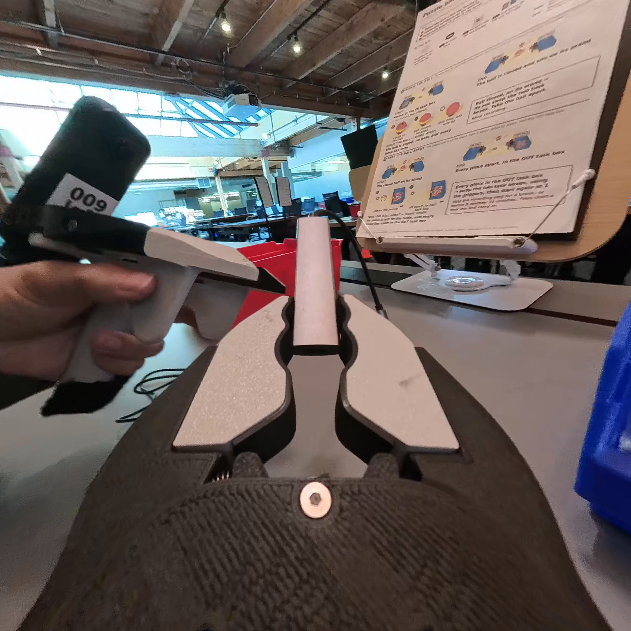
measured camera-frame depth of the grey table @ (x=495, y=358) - 28 cm
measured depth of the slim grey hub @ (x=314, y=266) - 14 cm
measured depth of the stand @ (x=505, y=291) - 44 cm
